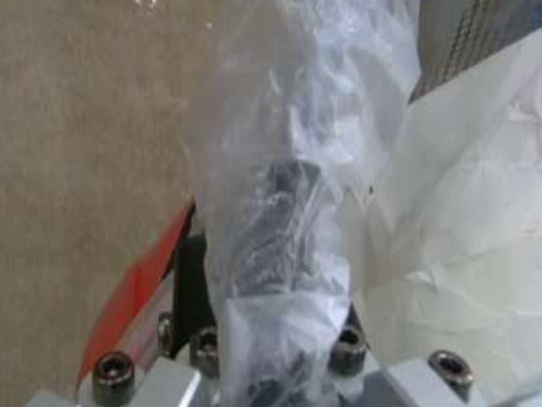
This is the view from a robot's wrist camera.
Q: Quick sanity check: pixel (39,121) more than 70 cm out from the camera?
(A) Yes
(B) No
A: B
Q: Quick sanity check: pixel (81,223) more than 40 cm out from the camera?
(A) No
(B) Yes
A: B
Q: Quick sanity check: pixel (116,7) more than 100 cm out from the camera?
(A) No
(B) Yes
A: A
